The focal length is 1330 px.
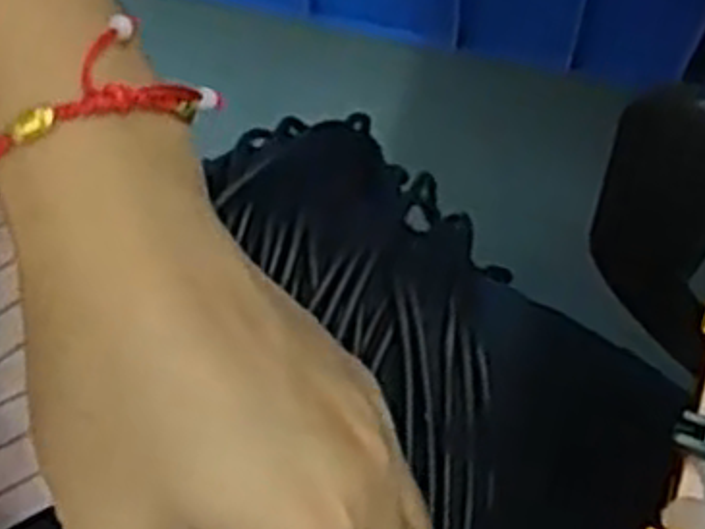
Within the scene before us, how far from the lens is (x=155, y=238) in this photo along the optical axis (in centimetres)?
30.8

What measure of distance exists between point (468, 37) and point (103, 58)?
2.558 ft

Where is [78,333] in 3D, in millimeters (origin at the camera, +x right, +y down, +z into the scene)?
(-61, 15, 302)

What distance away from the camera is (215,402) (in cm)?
30.1

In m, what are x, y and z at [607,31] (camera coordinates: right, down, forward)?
(0.191, -0.174, 0.998)

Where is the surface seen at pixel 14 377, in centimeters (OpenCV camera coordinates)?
(-9.9, 3.3, 39.4)

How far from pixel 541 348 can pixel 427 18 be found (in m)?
0.638

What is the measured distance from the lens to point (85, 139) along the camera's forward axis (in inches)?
12.20

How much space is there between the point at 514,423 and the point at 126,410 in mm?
188

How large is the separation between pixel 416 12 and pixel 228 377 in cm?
78.5

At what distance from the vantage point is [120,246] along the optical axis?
0.304 m

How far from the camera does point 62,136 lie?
307mm

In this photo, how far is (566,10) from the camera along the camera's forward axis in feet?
3.227

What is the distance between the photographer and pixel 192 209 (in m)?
0.317

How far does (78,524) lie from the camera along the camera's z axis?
0.306 m

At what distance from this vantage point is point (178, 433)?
299 millimetres

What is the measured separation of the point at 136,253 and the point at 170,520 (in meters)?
0.061
